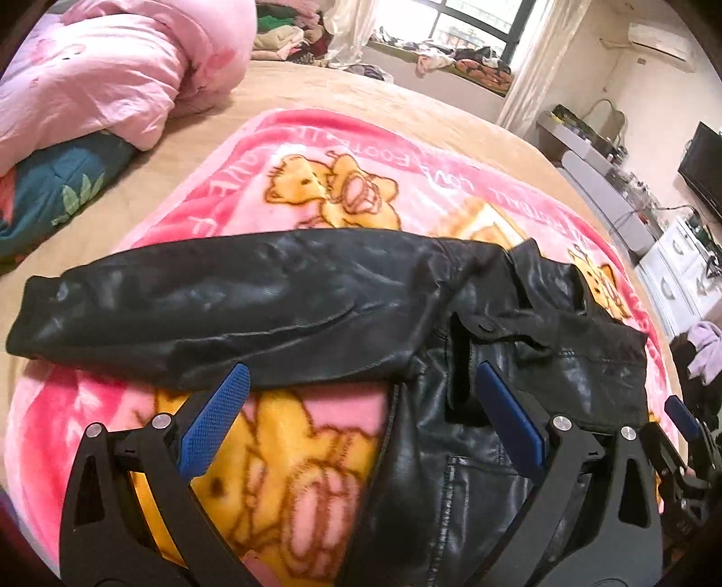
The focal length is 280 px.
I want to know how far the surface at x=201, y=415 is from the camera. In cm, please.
7.2 cm.
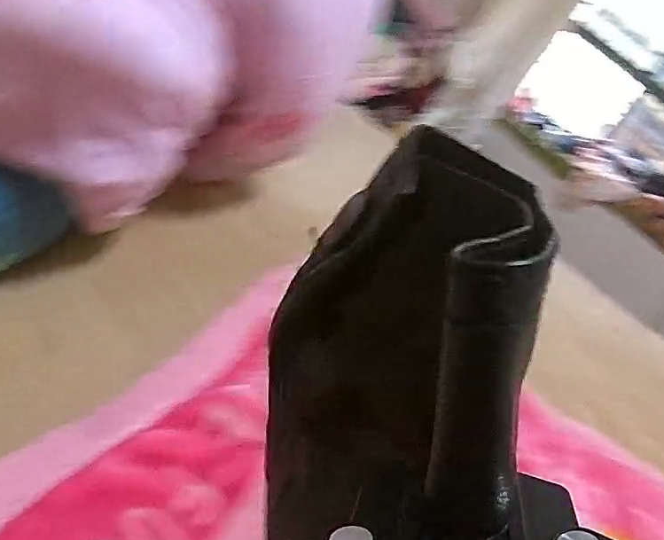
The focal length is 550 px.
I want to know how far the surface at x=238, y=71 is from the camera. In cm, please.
52.2 cm.
